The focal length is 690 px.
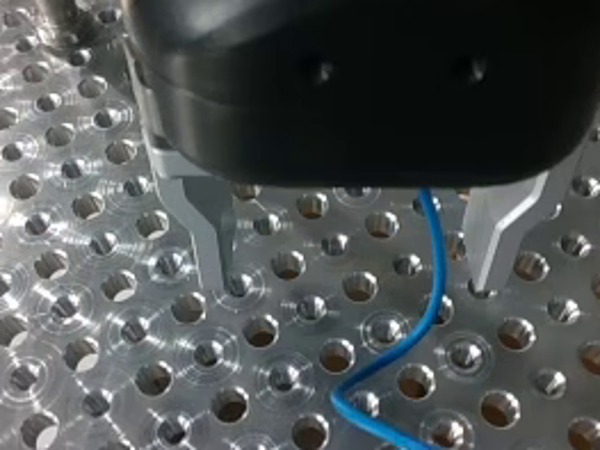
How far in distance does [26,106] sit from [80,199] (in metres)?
0.042

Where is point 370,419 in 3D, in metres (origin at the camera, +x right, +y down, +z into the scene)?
(0.017, 0.046, 0.163)

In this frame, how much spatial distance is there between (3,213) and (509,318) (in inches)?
5.56

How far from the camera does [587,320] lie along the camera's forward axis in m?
0.174

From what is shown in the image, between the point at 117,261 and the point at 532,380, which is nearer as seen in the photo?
the point at 532,380

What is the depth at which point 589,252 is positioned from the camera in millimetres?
184

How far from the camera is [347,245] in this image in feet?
0.616

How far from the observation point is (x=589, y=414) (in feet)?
0.530

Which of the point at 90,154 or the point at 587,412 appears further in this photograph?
the point at 90,154

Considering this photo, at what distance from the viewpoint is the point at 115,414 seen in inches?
6.51

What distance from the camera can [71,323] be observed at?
0.585 feet

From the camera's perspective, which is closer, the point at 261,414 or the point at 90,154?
the point at 261,414

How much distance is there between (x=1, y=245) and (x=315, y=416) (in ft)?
0.326

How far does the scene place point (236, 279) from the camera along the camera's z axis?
0.185 metres

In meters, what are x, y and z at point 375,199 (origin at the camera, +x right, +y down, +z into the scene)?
(0.021, -0.007, 0.195)

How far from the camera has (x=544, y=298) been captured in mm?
178

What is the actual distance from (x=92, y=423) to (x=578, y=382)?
0.382 ft
